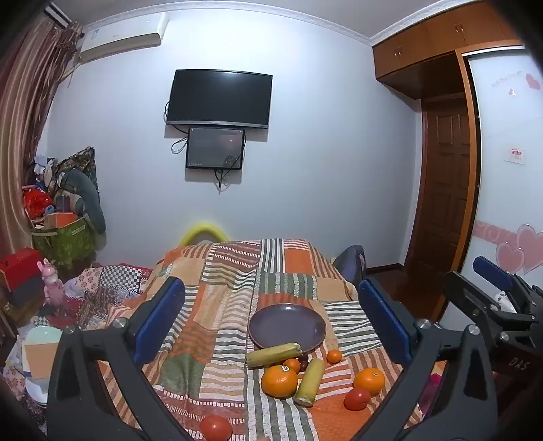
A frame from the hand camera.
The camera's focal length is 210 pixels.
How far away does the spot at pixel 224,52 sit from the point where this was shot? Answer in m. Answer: The depth is 1.310 m.
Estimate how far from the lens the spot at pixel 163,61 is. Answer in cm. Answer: The spot at pixel 163,61 sits about 120.1 cm away.
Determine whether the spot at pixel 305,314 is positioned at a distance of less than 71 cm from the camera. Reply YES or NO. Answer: YES
